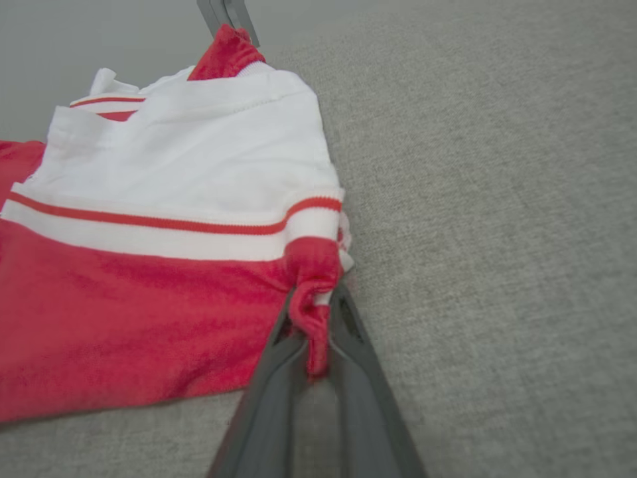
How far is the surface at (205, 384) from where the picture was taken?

The surface at (205, 384) sits about 0.090 m away.

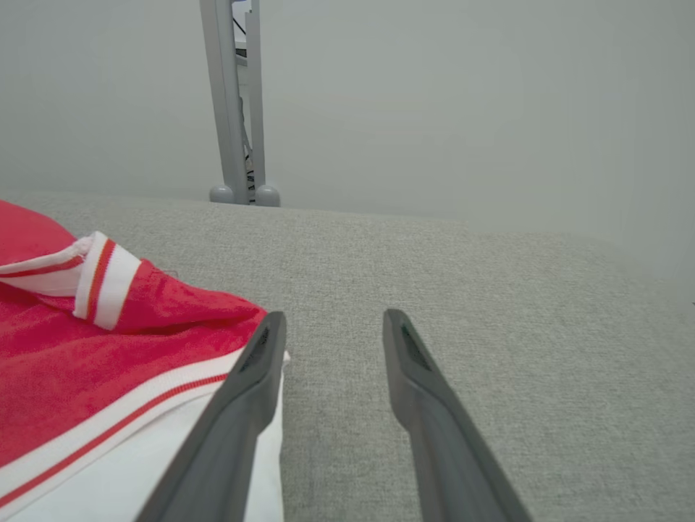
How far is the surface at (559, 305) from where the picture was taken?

The surface at (559, 305) sits about 0.243 m away.

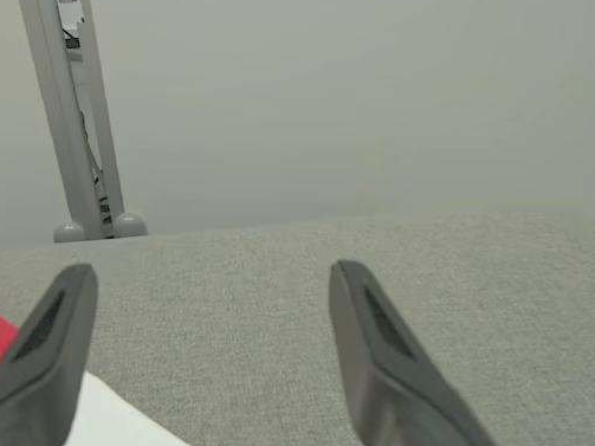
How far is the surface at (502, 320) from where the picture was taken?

The surface at (502, 320) sits about 0.327 m away.

